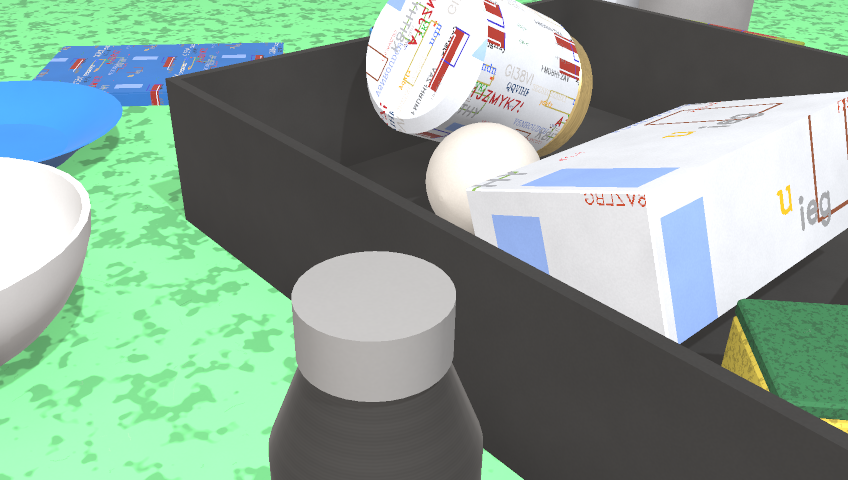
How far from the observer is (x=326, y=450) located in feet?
0.473

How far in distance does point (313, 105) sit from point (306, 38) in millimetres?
306

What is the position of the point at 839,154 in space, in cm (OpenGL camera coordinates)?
(17.6, 3.6, -33.8)

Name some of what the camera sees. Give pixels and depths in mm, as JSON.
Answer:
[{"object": "jar", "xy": [477, 70], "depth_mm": 367}]

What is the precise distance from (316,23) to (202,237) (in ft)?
1.376

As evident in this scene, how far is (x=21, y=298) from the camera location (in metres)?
0.265

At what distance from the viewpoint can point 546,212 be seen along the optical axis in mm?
291

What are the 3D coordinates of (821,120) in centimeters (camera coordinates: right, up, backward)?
(16.2, 4.9, -32.6)

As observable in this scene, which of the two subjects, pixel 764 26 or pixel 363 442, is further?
pixel 764 26

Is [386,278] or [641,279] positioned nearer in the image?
[386,278]

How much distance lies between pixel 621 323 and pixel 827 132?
0.181 metres

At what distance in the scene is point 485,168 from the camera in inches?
14.06

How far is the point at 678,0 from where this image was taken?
1.908 ft

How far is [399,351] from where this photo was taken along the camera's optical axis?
135 millimetres

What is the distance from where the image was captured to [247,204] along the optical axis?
1.153ft

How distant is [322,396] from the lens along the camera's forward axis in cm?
14.4

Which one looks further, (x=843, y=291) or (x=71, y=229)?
(x=843, y=291)

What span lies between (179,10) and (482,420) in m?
0.658
